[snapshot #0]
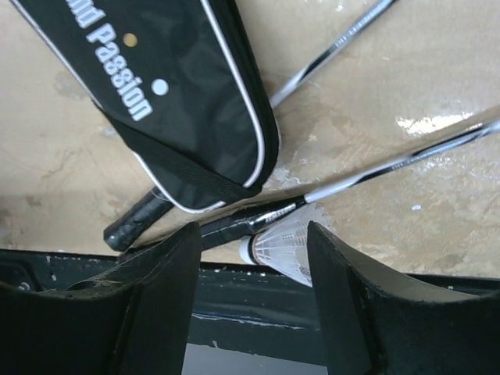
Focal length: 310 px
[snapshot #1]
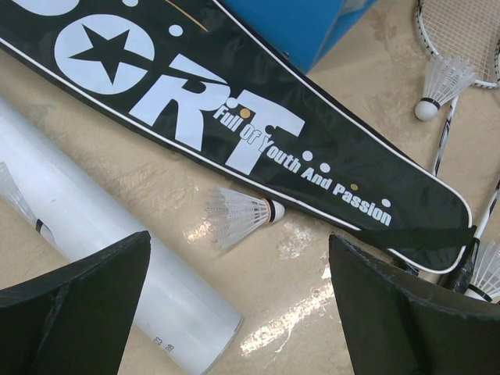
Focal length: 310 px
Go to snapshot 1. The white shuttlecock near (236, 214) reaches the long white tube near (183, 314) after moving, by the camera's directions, 41 mm left, 77 mm down and 40 mm back.
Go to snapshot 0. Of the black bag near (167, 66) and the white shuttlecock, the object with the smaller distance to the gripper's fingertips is the white shuttlecock.
